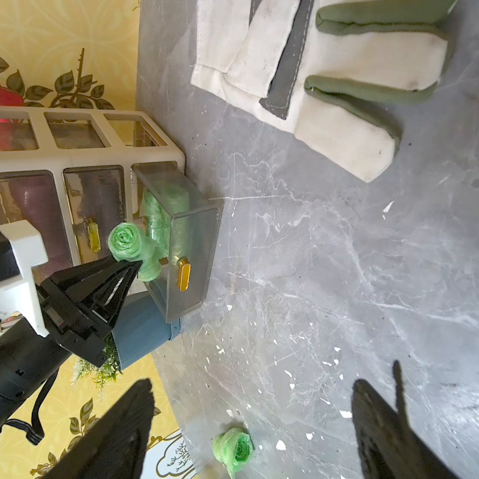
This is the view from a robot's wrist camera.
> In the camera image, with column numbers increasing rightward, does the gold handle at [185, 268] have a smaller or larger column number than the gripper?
smaller
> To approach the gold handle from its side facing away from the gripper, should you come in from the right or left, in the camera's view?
left
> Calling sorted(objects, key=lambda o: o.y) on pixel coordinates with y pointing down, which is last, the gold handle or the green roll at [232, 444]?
the green roll
